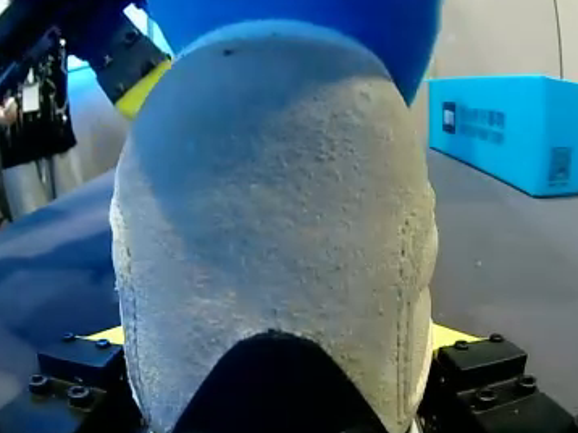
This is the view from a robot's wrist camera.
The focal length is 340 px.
- Say the depth of the point at (556, 183).
- Close to 0.31 m.
- Please compute the straight-line distance between the point at (131, 210) and the point at (498, 236).
- 0.28 m or so.
- Estimate depth: the point at (498, 236).
- The depth is 0.24 m.
- I'd like the distance from the camera to the point at (554, 110).
- 0.29 m or so.
- Camera distance of the point at (385, 99)?
- 0.06 m from the camera.
- Estimate the distance that separates the point at (556, 183) and the point at (155, 160).
- Roughly 0.43 m in a straight line.
